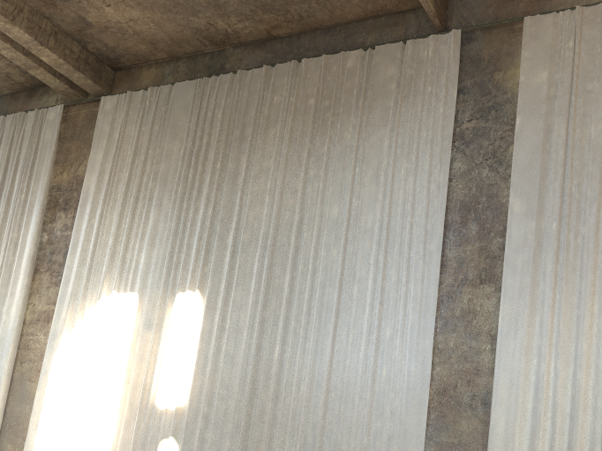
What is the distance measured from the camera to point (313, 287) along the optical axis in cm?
1222

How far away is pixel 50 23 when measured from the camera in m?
15.3

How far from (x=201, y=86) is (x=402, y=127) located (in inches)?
176

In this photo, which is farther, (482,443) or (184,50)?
(184,50)

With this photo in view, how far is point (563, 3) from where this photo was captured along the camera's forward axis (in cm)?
1204

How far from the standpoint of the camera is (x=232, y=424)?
12.0m

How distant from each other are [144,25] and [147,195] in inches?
125

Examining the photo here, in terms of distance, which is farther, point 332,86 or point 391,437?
point 332,86

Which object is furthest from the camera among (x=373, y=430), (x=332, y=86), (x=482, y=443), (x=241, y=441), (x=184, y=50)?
(x=184, y=50)

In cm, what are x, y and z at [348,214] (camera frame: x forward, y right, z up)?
(1230, 74, 17)

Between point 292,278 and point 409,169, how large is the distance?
2511 millimetres

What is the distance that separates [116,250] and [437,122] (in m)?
6.45

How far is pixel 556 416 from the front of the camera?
31.6ft

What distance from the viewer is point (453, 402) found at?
1057cm

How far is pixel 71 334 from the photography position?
1434cm

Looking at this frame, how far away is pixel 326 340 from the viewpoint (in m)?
11.8

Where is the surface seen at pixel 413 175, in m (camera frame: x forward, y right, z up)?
(12.00, 1.72, 0.76)

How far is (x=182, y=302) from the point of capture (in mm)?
13418

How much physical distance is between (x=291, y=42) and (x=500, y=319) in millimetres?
6740

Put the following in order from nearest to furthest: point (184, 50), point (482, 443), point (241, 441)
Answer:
1. point (482, 443)
2. point (241, 441)
3. point (184, 50)

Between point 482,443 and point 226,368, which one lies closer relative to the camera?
point 482,443

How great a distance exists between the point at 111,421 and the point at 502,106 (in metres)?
8.26

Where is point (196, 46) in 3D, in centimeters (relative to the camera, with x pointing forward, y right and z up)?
(1539, -201, 342)
